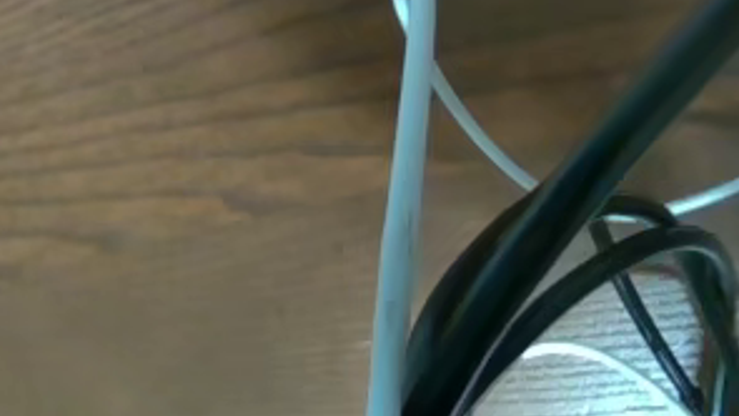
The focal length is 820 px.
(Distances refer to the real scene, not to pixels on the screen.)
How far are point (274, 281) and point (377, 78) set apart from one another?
0.289 ft

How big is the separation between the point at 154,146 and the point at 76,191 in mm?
55

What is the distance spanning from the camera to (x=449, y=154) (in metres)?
0.258

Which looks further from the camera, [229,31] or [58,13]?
[58,13]

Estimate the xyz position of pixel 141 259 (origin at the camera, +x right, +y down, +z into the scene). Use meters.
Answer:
(-0.096, 0.022, 0.343)

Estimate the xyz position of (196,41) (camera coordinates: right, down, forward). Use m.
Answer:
(-0.064, -0.061, 0.307)

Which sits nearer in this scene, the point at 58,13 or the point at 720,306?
the point at 720,306

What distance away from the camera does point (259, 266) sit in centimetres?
30.8

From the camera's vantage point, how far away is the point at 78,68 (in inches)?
13.56

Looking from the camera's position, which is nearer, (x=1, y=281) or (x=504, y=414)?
(x=504, y=414)

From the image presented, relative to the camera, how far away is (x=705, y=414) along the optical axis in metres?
0.214

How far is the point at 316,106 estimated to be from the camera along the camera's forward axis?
11.14 inches

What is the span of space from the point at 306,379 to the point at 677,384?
0.449 feet

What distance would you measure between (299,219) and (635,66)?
0.128m

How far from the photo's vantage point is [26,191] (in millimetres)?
377

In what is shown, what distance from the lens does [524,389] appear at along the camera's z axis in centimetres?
25.7

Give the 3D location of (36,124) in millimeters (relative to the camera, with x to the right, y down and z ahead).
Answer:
(-148, -37, 366)

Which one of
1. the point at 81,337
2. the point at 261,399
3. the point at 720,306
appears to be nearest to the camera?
the point at 720,306

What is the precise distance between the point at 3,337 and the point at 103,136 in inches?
5.42

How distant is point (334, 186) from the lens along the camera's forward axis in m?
0.285

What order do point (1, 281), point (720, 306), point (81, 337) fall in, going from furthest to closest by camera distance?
point (1, 281), point (81, 337), point (720, 306)

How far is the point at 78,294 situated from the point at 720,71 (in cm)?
28.4

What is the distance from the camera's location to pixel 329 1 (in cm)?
27.3
